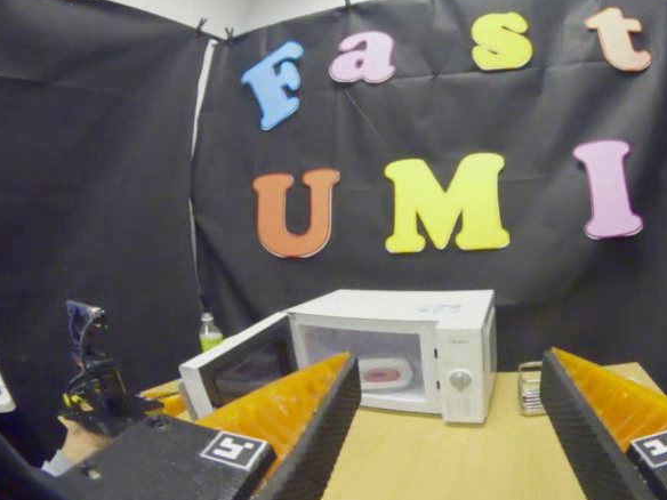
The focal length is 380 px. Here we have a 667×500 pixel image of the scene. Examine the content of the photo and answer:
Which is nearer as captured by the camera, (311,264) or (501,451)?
(501,451)

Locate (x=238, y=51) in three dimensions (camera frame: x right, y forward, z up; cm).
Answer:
(-46.2, 130.8, 90.1)

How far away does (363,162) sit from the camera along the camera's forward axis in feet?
3.611

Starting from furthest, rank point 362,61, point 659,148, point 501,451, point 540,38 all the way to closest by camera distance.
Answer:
point 362,61 → point 540,38 → point 659,148 → point 501,451

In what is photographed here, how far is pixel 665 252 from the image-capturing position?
68.4 cm

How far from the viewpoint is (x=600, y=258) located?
779 millimetres

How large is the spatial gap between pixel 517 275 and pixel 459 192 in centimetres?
31.1

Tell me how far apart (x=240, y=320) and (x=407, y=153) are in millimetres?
854

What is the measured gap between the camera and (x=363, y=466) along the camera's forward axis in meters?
0.530

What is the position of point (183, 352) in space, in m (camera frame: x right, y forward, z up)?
(-0.567, 1.225, -0.420)

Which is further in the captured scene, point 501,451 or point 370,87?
point 370,87

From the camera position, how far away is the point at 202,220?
129.3cm

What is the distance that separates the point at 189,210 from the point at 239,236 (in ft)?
0.879

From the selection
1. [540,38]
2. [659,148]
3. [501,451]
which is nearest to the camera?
[501,451]

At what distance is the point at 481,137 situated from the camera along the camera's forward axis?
936mm

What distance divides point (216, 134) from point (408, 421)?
4.061 feet

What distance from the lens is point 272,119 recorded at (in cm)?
123.0

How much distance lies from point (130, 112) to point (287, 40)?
675 mm

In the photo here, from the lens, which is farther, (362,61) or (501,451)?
(362,61)

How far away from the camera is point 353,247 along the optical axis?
1109mm

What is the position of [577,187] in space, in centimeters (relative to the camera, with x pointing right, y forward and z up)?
(63.8, 80.2, 18.1)

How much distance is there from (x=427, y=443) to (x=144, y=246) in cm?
113.3

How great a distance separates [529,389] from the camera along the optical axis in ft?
2.033
